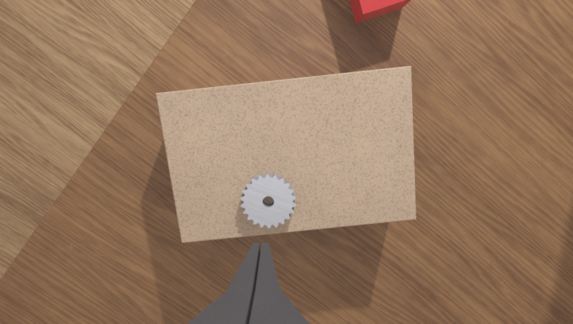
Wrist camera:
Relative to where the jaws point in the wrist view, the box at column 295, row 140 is 4.6 cm up.
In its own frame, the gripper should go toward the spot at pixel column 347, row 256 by 8.2 cm to the right and 8.6 cm down.
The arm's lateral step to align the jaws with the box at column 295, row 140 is 2.3 cm to the right.
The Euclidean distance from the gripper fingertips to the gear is 9.0 cm.
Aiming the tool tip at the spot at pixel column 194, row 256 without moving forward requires 8.0 cm to the left and 8.6 cm down.
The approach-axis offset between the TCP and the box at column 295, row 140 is 10.1 cm.
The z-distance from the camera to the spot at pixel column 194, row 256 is 32.2 cm.
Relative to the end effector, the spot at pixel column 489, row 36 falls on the right.
